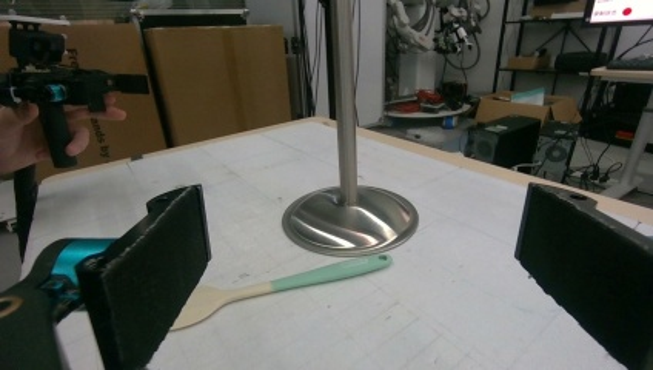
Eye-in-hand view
Operator: Please give distance of point 179,324 from point 173,159. I need it in millimetres.
Robot: Roughly 403 millimeters
Operator: Estimate the real-world distance between point 273,304 and point 37,87. I need it in millimetres.
Robot: Roughly 312 millimeters
Operator: Is point 37,87 in front of point 179,324, as seen from the camera? Write 1 for yes and 0 for no.
Robot: 0
Operator: How far is point 233,327 from where the picture was taken? I need it in millimetres.
Robot: Roughly 240 millimeters
